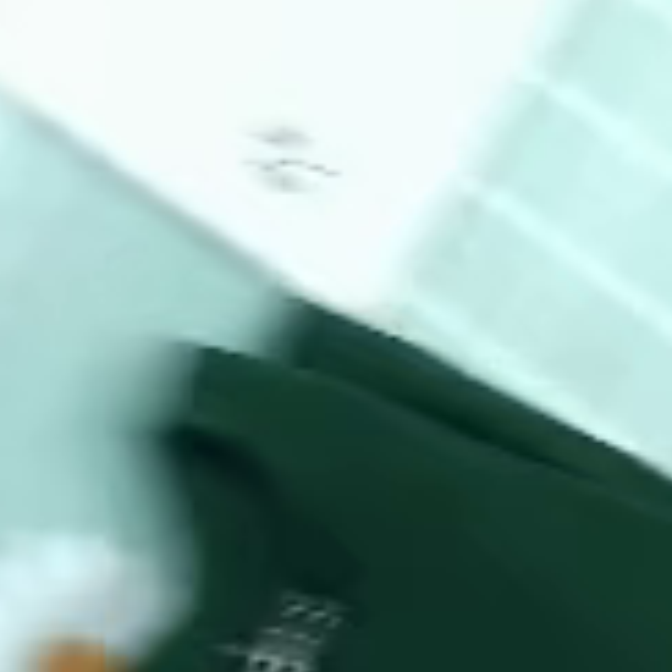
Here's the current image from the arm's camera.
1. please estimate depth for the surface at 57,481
49.6 centimeters
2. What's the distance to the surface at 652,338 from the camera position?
51.0 centimeters
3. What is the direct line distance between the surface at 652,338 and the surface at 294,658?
19.0 centimeters
